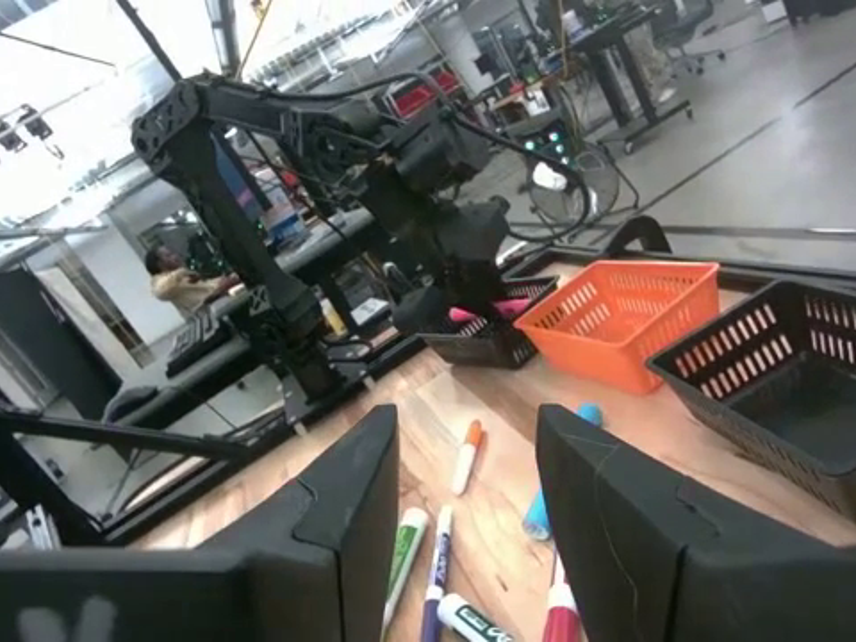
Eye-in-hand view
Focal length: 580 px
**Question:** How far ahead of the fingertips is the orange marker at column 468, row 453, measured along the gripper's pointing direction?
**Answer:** Roughly 322 mm

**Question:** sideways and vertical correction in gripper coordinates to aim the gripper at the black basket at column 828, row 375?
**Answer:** 248 mm right; 101 mm down

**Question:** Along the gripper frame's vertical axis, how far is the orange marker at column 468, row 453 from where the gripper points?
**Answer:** 219 mm down

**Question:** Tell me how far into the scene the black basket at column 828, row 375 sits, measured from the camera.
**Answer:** Roughly 357 mm

